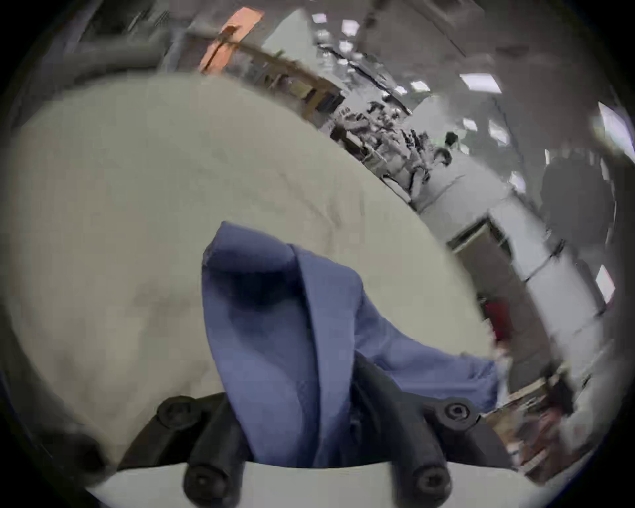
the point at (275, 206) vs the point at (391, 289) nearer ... The point at (275, 206).
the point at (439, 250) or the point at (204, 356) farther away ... The point at (439, 250).
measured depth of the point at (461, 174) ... 2.624 m.
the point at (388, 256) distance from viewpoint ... 0.371 m.
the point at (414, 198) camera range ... 2.431 m.
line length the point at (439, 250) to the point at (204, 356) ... 0.938 m.
